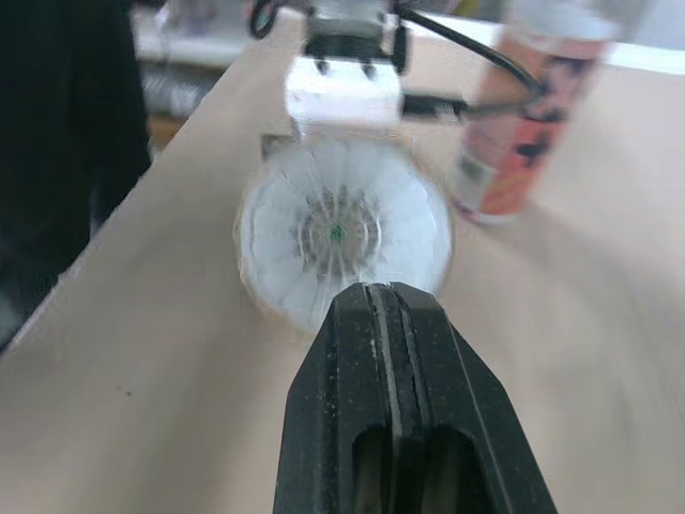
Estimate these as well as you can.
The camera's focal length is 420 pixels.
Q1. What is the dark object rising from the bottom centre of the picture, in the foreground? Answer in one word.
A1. Gripper

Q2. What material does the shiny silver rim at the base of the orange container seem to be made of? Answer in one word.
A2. Metal

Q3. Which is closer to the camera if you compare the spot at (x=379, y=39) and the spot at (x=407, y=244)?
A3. the spot at (x=407, y=244)

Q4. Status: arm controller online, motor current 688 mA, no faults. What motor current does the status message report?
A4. The reported motor current is 688 mA.

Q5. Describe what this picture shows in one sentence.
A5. A black gripper points toward a round, white, ribbed object that looks like a shuttlecock seen from its open end, on a pale surface with an orange container and a black cable behind it.

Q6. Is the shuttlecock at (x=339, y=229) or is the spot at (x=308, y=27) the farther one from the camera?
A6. the spot at (x=308, y=27)

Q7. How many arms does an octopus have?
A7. An octopus has eight arms.

